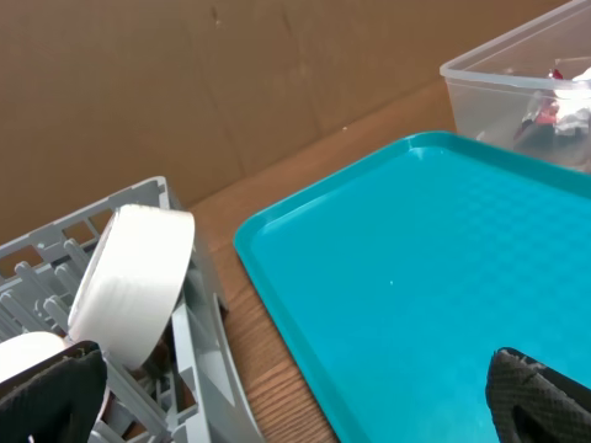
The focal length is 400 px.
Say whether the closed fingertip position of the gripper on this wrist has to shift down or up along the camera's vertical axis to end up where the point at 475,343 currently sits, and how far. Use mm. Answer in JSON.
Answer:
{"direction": "down", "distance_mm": 49}

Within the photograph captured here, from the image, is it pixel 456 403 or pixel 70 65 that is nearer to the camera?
pixel 456 403

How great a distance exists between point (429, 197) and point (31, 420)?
0.405 metres

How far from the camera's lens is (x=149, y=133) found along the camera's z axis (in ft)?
1.828

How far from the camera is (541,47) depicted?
0.499m

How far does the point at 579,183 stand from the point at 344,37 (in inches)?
16.12

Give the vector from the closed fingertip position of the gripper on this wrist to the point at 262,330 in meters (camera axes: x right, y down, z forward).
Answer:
(-0.028, 0.061, 0.255)

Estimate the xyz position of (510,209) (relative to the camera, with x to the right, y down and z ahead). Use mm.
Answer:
(198, -11, 365)

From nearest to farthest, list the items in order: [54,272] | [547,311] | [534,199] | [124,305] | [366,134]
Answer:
[124,305] → [547,311] → [534,199] → [54,272] → [366,134]

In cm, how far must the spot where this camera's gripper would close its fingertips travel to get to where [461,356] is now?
21.0

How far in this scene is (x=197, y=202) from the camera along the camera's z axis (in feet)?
2.050

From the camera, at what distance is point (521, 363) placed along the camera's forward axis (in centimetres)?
8.3

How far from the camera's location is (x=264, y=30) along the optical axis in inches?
22.28

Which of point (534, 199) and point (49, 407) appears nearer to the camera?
point (49, 407)

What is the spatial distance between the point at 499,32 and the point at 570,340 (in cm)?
69.1

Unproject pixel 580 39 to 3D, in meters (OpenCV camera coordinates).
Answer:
(0.375, -0.239, 0.519)

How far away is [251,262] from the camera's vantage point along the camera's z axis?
41.8cm

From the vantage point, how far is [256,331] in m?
0.351

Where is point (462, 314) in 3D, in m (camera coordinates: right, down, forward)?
(0.122, 0.068, 0.291)

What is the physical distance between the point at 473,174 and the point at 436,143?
0.090 meters

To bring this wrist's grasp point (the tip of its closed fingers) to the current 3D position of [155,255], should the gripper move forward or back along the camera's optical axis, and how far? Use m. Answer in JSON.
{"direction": "forward", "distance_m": 0.156}

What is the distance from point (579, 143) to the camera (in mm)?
353

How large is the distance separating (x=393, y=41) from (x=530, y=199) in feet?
1.336

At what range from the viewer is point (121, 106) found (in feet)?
1.737

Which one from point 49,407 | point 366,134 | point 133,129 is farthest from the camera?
point 366,134

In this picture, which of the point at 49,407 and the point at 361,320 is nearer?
the point at 49,407

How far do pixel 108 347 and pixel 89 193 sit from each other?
1.235ft
